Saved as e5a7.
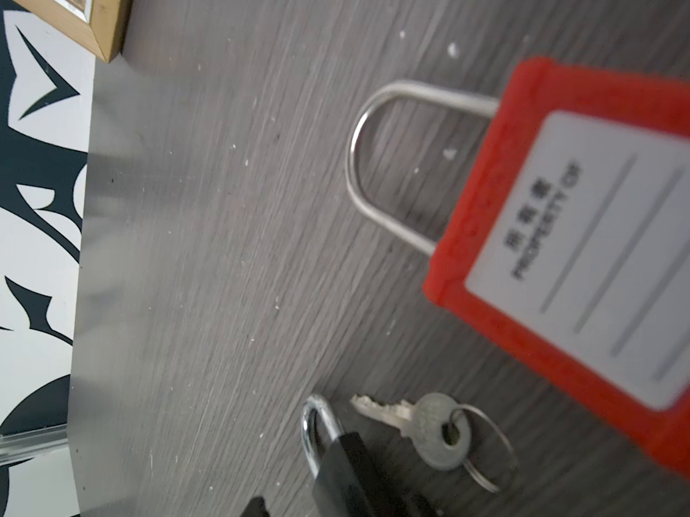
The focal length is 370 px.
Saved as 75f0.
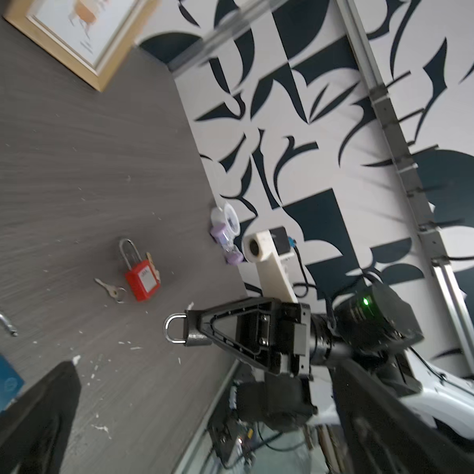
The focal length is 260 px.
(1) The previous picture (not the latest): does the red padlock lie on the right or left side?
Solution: Right
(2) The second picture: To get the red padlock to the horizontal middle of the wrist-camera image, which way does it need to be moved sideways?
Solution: Right
